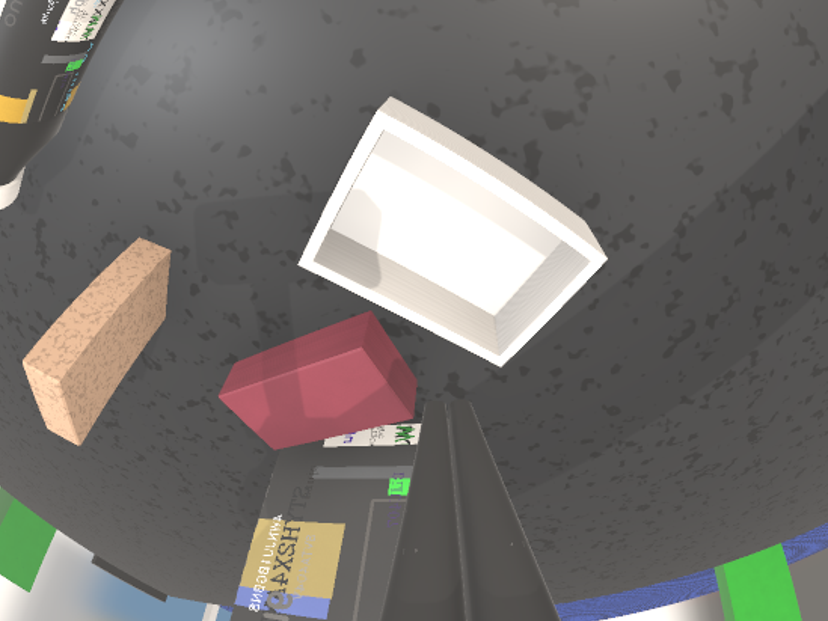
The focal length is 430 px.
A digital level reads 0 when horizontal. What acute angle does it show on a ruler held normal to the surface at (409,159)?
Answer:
Approximately 90°
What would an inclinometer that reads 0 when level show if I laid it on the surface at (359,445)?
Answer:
Approximately 90°
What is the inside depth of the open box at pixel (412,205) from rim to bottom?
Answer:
Approximately 24 millimetres
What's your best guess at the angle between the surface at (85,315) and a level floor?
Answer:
Approximately 90°
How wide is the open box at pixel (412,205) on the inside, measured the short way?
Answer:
Approximately 49 millimetres
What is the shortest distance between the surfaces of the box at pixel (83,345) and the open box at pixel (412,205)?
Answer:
Approximately 71 millimetres
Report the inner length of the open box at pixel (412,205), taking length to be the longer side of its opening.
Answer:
Approximately 74 millimetres
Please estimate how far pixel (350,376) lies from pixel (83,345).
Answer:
Approximately 104 millimetres
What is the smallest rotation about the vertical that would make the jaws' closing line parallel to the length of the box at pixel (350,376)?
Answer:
Approximately 24°
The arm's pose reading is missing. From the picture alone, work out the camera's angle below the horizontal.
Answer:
Approximately 53°
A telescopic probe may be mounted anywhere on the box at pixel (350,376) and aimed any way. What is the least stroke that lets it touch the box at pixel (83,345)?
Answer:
Approximately 44 millimetres
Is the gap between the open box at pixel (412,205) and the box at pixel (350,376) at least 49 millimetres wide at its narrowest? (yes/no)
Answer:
No
